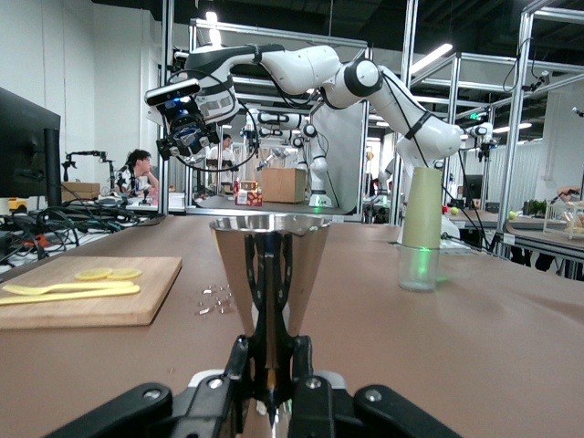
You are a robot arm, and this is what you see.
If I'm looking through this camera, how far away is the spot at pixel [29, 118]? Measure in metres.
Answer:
1.140 metres
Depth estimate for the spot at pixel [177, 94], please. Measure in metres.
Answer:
0.656 metres
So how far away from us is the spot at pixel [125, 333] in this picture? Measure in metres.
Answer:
0.421 metres
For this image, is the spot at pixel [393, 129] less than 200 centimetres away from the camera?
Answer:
yes
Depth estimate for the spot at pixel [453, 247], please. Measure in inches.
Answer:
43.4 inches
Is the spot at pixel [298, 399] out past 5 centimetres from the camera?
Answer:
yes
